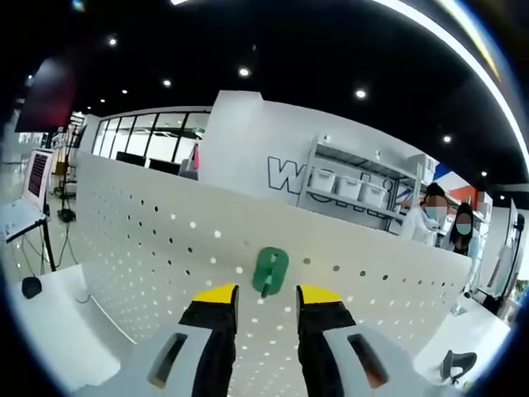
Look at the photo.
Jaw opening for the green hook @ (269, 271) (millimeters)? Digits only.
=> 25
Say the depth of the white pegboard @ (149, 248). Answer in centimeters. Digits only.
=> 16.1
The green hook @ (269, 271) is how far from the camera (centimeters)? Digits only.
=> 13.7
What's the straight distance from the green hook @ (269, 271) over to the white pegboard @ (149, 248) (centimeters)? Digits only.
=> 13.8
